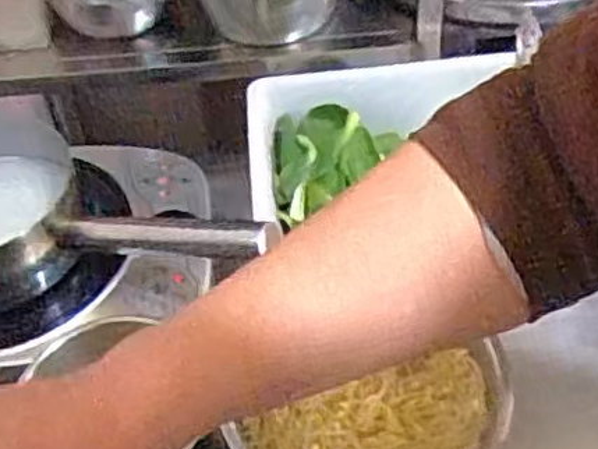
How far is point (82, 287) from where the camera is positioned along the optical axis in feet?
2.555

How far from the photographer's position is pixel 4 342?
2.557 ft

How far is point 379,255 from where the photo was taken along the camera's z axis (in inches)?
14.04

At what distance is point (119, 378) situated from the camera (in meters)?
0.342

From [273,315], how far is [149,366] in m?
0.054

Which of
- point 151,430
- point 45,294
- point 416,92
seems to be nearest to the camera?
point 151,430

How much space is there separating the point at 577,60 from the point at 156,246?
0.414m

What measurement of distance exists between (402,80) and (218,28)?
204 millimetres

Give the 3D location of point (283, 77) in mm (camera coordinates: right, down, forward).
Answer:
(-16, -153, 877)

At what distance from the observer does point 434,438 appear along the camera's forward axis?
0.629 meters

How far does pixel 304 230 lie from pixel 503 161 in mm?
91

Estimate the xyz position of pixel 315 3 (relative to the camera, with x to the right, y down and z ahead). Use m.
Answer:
(0.018, -0.234, 0.890)

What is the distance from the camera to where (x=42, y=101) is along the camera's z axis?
0.940 meters

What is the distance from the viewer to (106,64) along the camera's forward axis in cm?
92.8

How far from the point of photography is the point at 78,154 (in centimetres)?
87.2

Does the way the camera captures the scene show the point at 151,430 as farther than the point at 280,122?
No

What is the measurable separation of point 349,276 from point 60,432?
0.433 ft

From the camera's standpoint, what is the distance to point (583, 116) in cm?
34.3

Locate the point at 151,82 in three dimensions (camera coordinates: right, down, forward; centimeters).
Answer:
(-16.6, -15.9, 94.0)

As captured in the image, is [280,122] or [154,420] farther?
[280,122]

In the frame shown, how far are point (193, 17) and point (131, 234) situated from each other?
12.76 inches

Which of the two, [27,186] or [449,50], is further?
[449,50]

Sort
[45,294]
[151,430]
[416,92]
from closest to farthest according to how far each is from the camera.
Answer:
[151,430]
[45,294]
[416,92]
